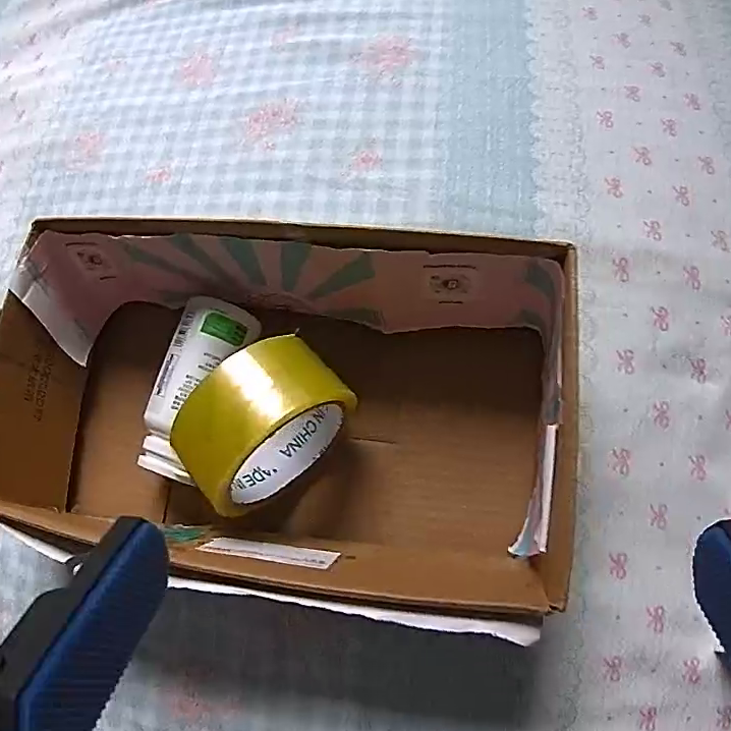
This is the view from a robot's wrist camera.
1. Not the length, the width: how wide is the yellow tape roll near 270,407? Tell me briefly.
3.5 inches or so.
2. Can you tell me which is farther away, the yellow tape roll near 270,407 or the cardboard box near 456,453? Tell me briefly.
Looks like the cardboard box.
